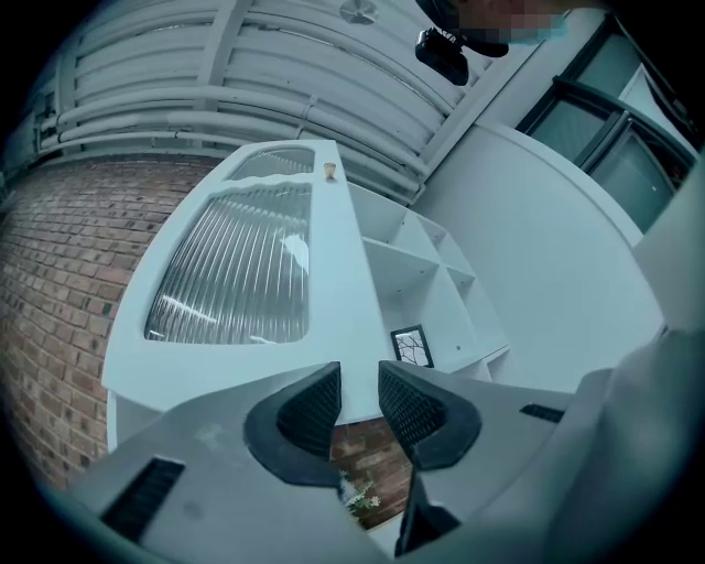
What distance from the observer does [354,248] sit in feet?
0.530

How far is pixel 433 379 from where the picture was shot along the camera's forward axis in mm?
72

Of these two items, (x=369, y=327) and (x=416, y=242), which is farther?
(x=416, y=242)

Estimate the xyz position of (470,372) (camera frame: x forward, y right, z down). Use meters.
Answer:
(0.377, 0.326, 0.258)

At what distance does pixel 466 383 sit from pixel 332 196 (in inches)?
9.25

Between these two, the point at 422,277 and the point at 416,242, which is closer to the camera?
the point at 422,277

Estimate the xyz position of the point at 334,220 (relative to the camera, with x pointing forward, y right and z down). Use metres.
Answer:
(0.181, -0.023, -0.069)

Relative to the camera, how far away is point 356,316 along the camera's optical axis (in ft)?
0.433

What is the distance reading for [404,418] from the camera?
0.075m

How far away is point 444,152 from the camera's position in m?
1.134

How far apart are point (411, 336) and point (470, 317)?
335mm

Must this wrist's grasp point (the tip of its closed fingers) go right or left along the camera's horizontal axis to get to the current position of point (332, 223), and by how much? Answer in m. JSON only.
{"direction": "left", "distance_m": 0.033}

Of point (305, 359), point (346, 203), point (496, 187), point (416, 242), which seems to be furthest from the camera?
point (496, 187)

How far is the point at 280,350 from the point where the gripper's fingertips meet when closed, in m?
0.063

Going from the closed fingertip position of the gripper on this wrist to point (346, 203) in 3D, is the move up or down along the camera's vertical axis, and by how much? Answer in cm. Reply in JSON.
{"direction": "up", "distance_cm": 15.6}

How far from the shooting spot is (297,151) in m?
0.350

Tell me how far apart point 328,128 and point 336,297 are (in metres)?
1.236

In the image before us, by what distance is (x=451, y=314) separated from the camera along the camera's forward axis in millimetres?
470

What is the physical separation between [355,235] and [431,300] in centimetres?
46.5

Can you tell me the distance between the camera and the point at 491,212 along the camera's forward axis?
87.2cm

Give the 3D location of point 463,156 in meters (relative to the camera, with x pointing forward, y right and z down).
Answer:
(1.045, 0.899, -1.038)

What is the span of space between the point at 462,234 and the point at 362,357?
4.229 feet

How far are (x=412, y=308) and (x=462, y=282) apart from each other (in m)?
0.289

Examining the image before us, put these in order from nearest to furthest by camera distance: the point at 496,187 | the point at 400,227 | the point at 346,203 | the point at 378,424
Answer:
the point at 346,203
the point at 378,424
the point at 400,227
the point at 496,187

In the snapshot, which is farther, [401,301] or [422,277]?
[401,301]

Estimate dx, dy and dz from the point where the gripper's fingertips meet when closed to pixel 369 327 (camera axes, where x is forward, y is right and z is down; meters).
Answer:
(0.019, 0.004, -0.017)

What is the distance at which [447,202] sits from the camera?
1.187 meters
